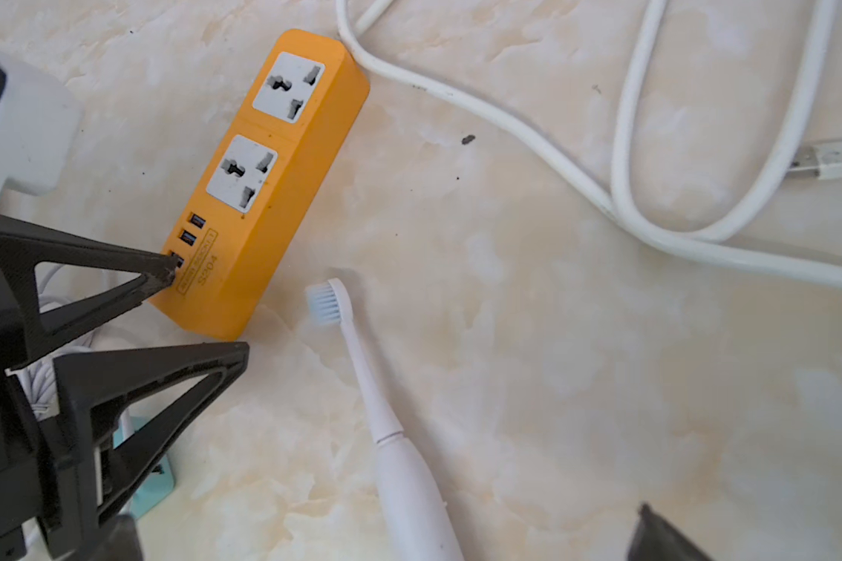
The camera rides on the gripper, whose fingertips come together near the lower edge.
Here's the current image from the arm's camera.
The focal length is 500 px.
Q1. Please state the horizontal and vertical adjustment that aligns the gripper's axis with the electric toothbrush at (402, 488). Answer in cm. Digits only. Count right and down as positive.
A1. 0.6, 7.1

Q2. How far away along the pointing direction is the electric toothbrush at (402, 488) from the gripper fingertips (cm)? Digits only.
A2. 7.5

